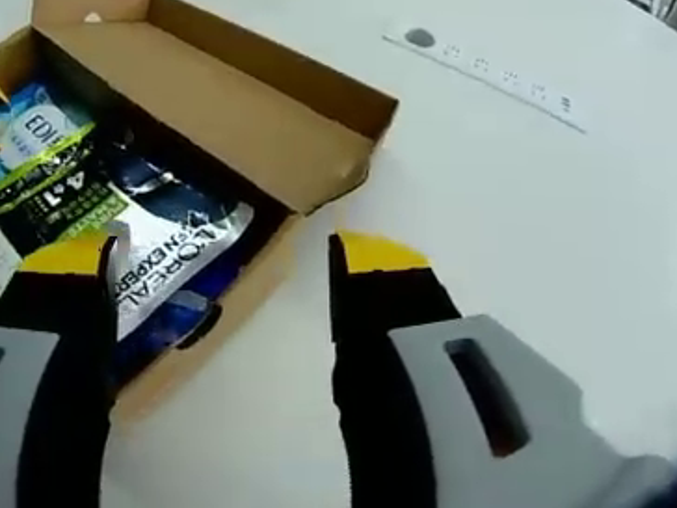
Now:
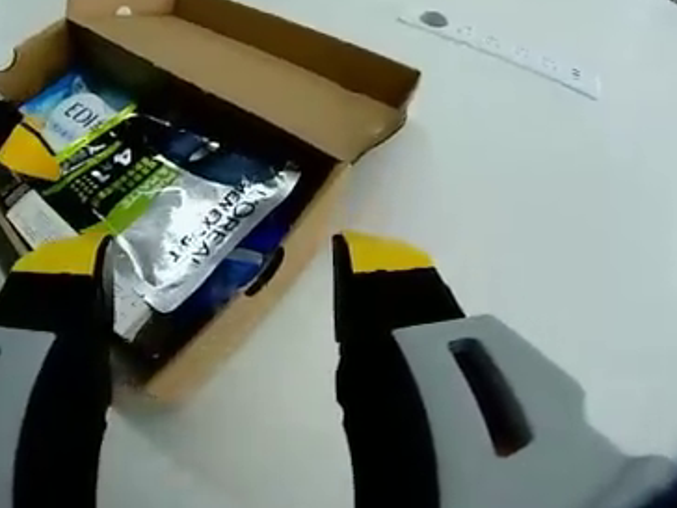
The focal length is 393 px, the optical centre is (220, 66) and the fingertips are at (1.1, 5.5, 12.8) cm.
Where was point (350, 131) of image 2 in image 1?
[313, 171]
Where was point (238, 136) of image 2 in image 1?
[193, 169]
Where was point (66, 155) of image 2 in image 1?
[21, 172]
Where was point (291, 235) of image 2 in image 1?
[238, 282]
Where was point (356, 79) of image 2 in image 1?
[330, 104]
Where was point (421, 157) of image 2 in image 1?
[393, 192]
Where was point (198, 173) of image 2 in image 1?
[146, 207]
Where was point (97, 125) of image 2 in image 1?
[55, 142]
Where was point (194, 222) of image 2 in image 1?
[137, 260]
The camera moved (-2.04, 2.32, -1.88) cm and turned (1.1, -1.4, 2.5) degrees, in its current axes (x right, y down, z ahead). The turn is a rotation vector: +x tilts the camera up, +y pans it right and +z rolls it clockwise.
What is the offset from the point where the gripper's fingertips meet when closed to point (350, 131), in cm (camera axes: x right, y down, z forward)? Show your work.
Same point in image 1: (313, 171)
Lens distortion: small
Without the rotation = (313, 171) rotated by (-1.1, 1.4, -2.5) degrees = (328, 175)
Shift in y = 175 - 131 = 44 px
Pixels from centre = 175 - 66 = 109 px
Depth = (focal length * move down - pixels from centre * move ahead) / shift = (393 * 2.32 - 109 * (-1.88)) / 44 = (911.76 - (-204.92)) / 44 = 1116.68 / 44 = 25.4 cm
Right of the camera ≈ 8.8 cm
Down from the camera ≈ 4.4 cm
Offset = (right, down, depth) - fingertips = (8.8, 4.4, 25.4) - (1.1, 5.5, 12.8) = (7.7, -1.1, 12.6) cm
Would the fingertips close on that exact spot? no
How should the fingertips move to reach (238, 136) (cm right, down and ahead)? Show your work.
Same point in image 1: (193, 169)
Lens distortion: small
Without the rotation = (193, 169) rotated by (-1.1, 1.4, -2.5) degrees = (207, 178)
Shift in y = 178 - 136 = 42 px
Pixels from centre = 178 - 66 = 112 px
Depth = (focal length * move down - pixels from centre * move ahead) / shift = (393 * 2.32 - 112 * (-1.88)) / 42 = (911.76 - (-210.56)) / 42 = 1122.32 / 42 = 26.7 cm
Right of the camera = (x - centre x) * depth / focal length = (238 - 220) * 26.7 / 393 = 1.2 cm
Down from the camera = (y - centre y) * depth / focal length = (136 - 66) * 26.7 / 393 = 4.8 cm
Offset = (right, down, depth) - fingertips = (1.2, 4.8, 26.7) - (1.1, 5.5, 12.8) = (0.1, -0.7, 13.9) cm
Would the fingertips close on that exact spot? no
